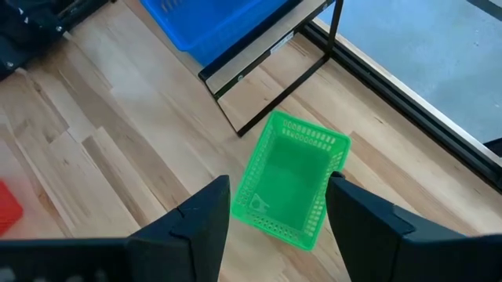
fingertips to the blue basket at (199, 34) ... Left 5.8 centimetres, up 6.5 centimetres and forward 13.5 centimetres.
the green basket at (300, 153) along-axis offset from fingertips ... 26.3 centimetres.
the green basket at (300, 153) horizontal side vs hand ... Right.
